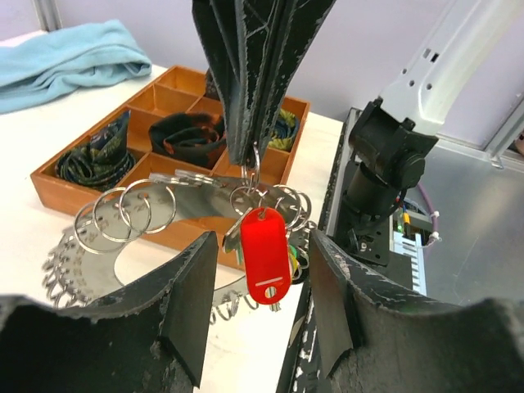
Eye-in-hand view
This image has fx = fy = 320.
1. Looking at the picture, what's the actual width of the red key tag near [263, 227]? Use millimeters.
20 millimeters
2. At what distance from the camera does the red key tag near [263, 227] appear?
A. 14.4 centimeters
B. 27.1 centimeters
A. 14.4 centimeters
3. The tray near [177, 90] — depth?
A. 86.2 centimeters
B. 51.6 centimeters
B. 51.6 centimeters
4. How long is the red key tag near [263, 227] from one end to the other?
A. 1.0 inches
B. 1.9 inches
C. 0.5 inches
B. 1.9 inches
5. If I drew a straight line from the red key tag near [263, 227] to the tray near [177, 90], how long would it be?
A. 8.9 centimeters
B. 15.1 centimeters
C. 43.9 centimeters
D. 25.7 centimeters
C. 43.9 centimeters
